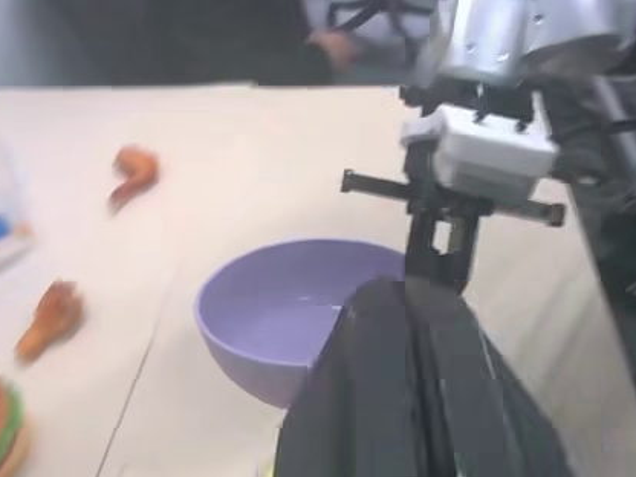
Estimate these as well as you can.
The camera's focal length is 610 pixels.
The camera sees the point at (23, 373) at a depth of 0.45 meters.
From the viewpoint of this photo, the point at (499, 14) is 0.29 meters away.
In terms of distance to the camera, between the point at (450, 92) and the point at (68, 367) the larger belongs to the point at (68, 367).
